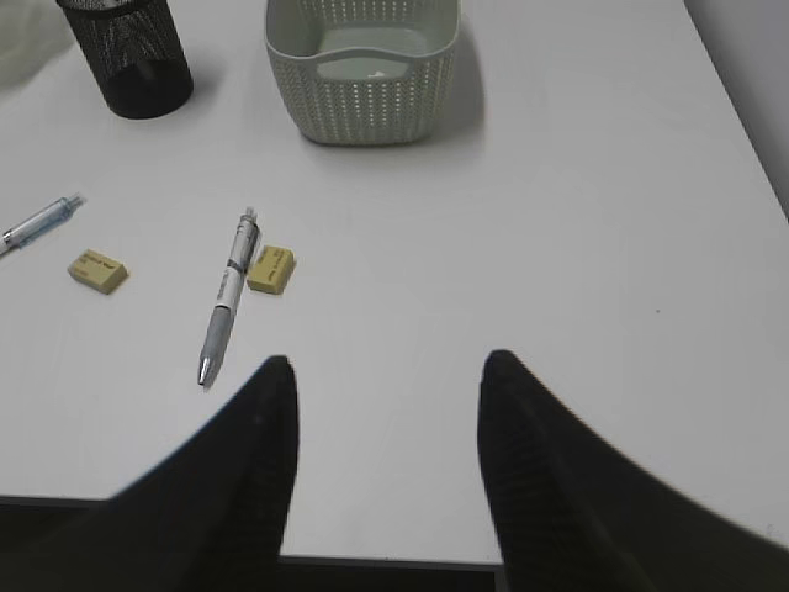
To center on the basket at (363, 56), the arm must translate left.
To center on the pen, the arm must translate left.
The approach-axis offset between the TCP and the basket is 358 millimetres.
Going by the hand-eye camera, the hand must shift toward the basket up.
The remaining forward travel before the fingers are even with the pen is 256 millimetres.
